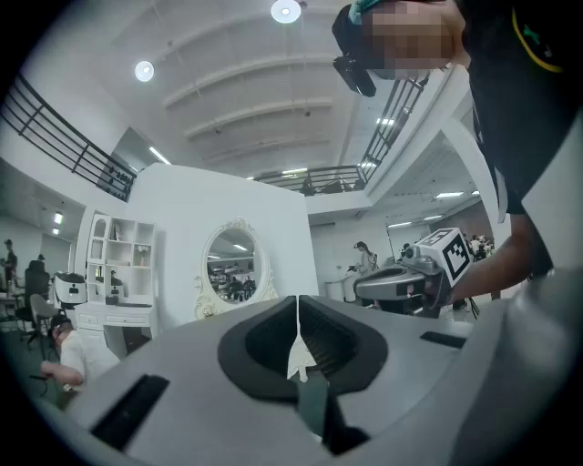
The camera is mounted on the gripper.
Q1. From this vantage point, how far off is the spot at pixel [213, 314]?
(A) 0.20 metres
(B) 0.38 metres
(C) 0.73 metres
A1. (C)

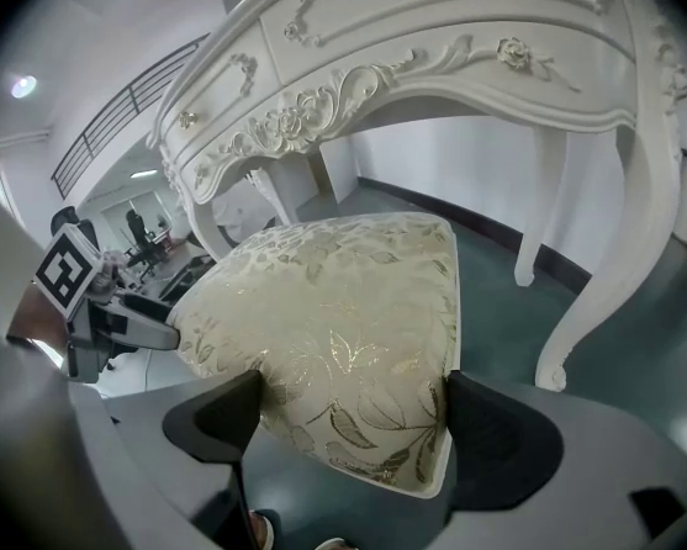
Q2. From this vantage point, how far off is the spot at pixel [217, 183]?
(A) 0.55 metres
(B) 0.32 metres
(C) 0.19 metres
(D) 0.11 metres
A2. (B)

